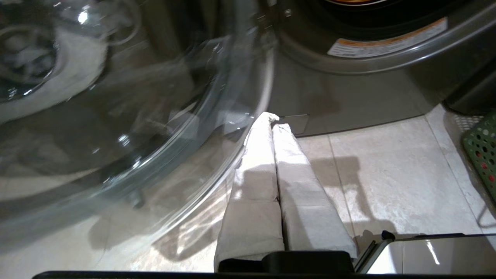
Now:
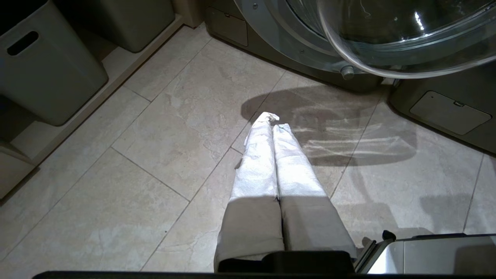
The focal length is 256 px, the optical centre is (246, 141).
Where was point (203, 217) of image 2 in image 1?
out of view
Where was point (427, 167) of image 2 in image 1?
[352, 178]
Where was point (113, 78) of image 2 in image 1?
out of view
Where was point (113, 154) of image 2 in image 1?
out of view
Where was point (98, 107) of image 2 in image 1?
out of view
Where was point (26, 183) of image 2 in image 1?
out of view
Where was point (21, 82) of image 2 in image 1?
out of view
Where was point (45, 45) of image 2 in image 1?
out of view
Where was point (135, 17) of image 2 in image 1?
out of view
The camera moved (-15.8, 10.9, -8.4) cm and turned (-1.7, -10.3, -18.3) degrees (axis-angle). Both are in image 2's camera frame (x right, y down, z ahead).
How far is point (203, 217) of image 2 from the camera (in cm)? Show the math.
In image 1: out of view, so can't triangulate
Depth ~ 70.2 cm
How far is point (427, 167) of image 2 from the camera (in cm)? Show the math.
In image 1: (352, 178)
Lens distortion: small
With the camera's turn undone = (352, 178) rotated by (1.7, 10.3, 18.3) degrees = (391, 215)
Disparity in y = 215 - 167 = 48 px
Pixels from centre = 215 - 141 = 74 px
Depth = (focal length * move down - pixels from centre * move ahead) / disparity = (256 * 10.9 - 74 * (-8.4)) / 48 = (2790.4 - (-621.6)) / 48 = 3412 / 48 = 71.1 cm
